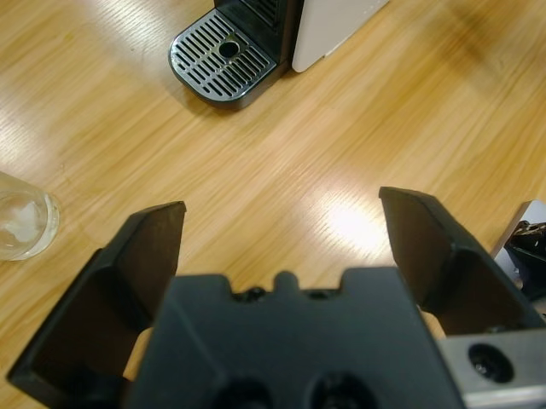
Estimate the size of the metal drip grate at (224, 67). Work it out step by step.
Physical size ~ 8.1 cm
Opposite edges: (186, 29), (248, 91)
Size in pixels = sqrt((248 - 186)**2 + (91 - 29)**2) = 88 px
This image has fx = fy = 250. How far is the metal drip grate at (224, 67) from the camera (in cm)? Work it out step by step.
Depth = focal length * physical size / size in pixels = 250 * 8.1 / 88 = 23.0 cm
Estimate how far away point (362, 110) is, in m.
0.267
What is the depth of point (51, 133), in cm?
22.6
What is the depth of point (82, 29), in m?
0.245
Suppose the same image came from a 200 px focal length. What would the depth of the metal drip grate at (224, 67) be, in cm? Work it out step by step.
Depth = focal length * physical size / size in pixels = 200 * 8.1 / 88 = 18.4 cm
